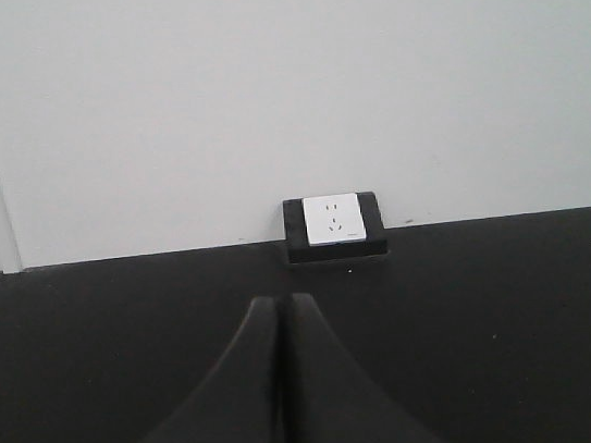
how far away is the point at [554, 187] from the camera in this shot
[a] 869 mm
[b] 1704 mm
a
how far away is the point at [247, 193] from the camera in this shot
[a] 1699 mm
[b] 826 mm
b
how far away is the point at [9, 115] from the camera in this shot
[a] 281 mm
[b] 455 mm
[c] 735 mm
c
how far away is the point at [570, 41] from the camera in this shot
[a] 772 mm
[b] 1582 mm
a
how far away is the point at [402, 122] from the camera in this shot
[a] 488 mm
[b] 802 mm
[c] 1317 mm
b
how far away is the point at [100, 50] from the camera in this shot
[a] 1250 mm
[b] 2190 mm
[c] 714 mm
c
